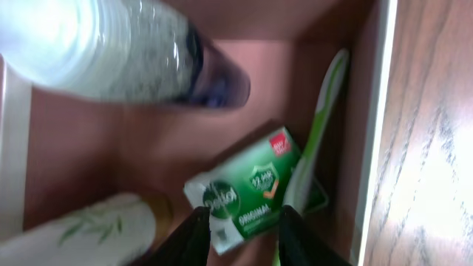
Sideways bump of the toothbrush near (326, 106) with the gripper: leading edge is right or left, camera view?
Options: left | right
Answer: right
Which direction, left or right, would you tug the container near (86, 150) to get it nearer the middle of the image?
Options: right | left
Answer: right
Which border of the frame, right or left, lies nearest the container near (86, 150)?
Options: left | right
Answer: left
